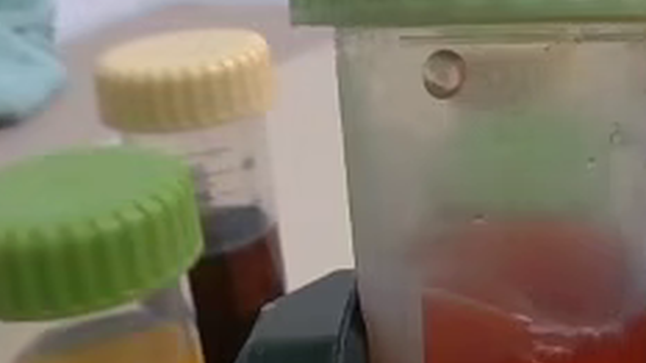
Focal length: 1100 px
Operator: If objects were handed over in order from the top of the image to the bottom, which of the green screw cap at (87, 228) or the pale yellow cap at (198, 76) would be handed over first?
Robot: the pale yellow cap
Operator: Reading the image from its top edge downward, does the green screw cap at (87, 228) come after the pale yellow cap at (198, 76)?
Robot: yes
